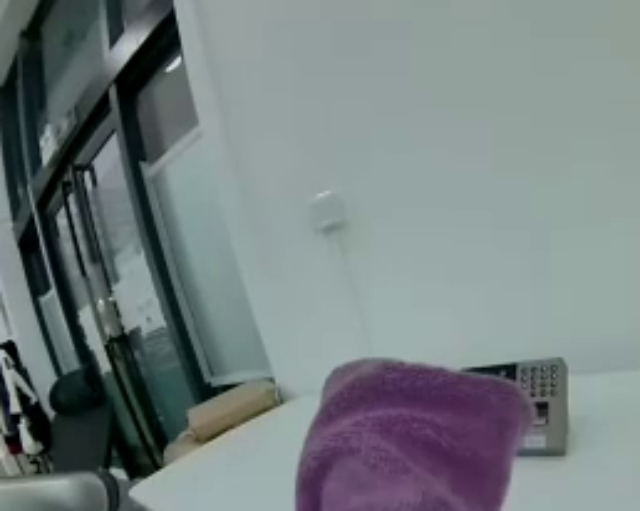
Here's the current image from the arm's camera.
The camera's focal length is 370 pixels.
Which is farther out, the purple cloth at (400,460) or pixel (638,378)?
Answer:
pixel (638,378)
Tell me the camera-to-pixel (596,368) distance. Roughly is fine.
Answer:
644 millimetres
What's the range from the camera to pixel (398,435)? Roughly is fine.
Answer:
96 millimetres
